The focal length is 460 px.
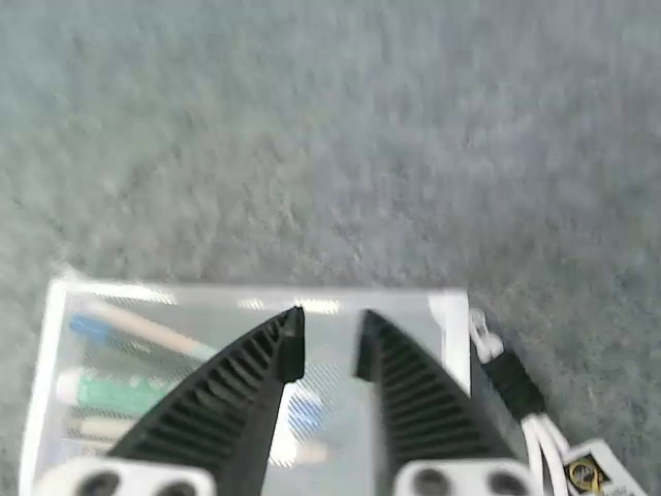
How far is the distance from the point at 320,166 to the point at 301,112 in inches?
1.59

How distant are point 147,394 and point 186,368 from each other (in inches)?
0.95

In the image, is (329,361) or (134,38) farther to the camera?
(134,38)

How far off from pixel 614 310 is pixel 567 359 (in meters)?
0.03

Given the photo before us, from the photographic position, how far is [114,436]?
24.5 centimetres

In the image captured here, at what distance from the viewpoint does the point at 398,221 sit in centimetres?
25.9

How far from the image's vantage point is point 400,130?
0.907ft

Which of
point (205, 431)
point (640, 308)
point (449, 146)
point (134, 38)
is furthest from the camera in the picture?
point (134, 38)

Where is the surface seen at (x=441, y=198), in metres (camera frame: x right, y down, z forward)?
(0.056, -0.028, 0.259)

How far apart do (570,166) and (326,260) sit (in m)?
0.14

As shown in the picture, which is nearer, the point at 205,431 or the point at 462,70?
the point at 205,431

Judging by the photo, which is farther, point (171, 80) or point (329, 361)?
point (171, 80)

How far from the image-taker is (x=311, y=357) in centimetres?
24.3

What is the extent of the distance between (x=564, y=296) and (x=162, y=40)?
0.30 m

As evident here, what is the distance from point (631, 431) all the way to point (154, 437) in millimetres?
215

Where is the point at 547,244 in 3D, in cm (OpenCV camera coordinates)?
(10.7, -0.2, 24.2)

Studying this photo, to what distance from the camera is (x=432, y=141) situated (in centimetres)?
27.1

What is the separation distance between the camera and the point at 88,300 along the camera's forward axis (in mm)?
268

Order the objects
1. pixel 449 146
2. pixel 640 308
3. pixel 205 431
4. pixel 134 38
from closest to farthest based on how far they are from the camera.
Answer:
pixel 205 431, pixel 640 308, pixel 449 146, pixel 134 38

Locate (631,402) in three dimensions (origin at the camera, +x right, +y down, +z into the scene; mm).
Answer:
(134, 71, 215)

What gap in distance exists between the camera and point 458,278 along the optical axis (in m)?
0.24

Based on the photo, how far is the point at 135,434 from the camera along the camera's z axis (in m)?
0.08

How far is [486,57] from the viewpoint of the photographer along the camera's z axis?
11.13 inches
